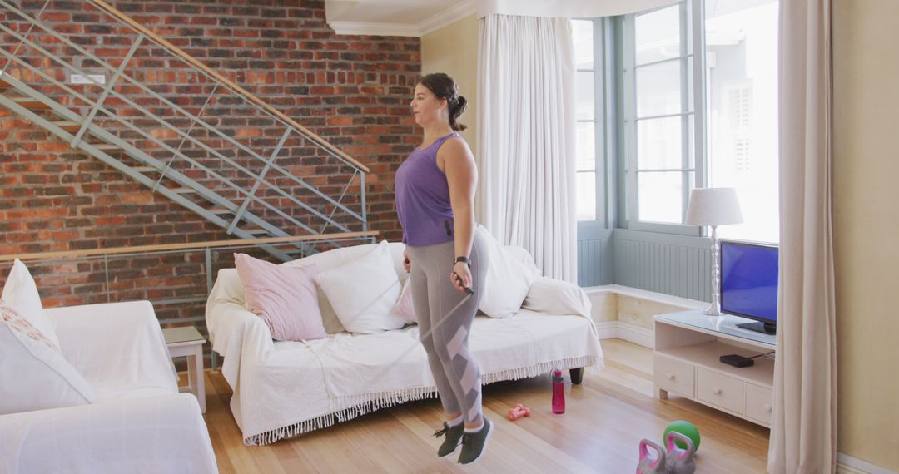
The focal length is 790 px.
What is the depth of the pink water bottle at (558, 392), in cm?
400.0
